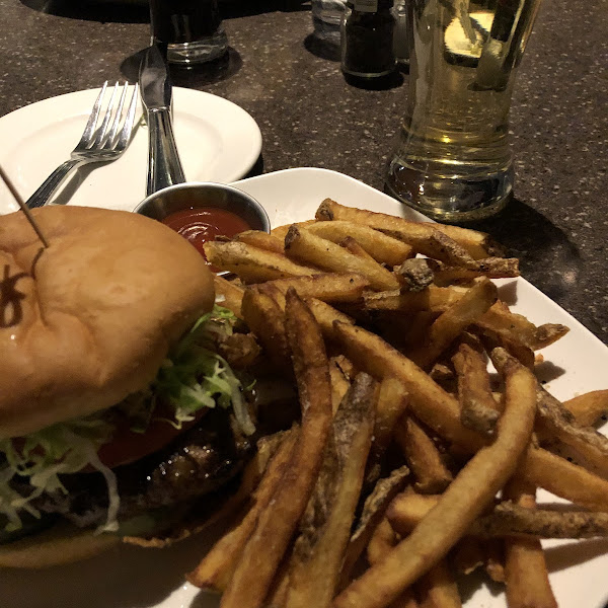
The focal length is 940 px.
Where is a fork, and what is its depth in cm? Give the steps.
Location: (94, 141)
Edges: (33, 208), (138, 85)
Apparent size = √((138 − 33)² + (208 − 85)²) = 162 px
True size ≈ 9.6 cm
Distance = focal length × true size ÷ apparent size = 940 × 9.6 ÷ 162 = 55.7 cm
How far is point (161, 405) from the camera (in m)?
0.350
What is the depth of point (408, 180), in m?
0.513
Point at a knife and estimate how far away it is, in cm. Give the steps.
Location: (159, 123)
Edges: (152, 46), (164, 186)
Apparent size = √((164 − 152)² + (186 − 46)²) = 141 px
True size ≈ 8.4 cm
Distance = focal length × true size ÷ apparent size = 940 × 8.4 ÷ 141 = 56.0 cm
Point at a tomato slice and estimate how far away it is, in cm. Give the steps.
Location: (141, 441)
Edges: (99, 457), (206, 410)
Apparent size = √((206 − 99)² + (457 − 410)²) = 117 px
True size ≈ 4.3 cm
Distance = focal length × true size ÷ apparent size = 940 × 4.3 ÷ 117 = 34.5 cm
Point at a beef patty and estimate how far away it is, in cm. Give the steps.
Location: (157, 474)
Edges: (42, 511), (248, 442)
Apparent size = √((248 − 42)² + (511 − 442)²) = 217 px
True size ≈ 8.0 cm
Distance = focal length × true size ÷ apparent size = 940 × 8.0 ÷ 217 = 34.7 cm
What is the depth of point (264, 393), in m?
0.403
